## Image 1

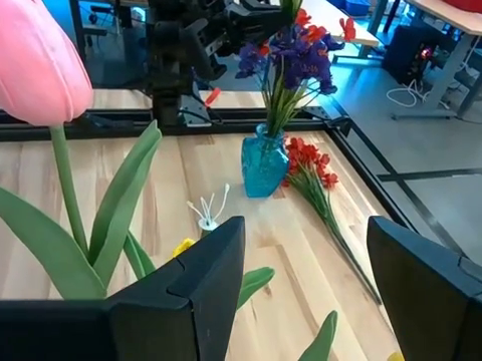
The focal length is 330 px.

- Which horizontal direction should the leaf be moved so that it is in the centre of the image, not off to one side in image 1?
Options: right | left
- right
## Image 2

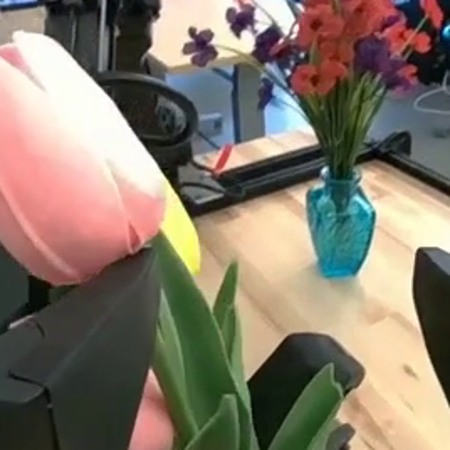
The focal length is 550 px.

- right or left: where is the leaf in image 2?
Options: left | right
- right
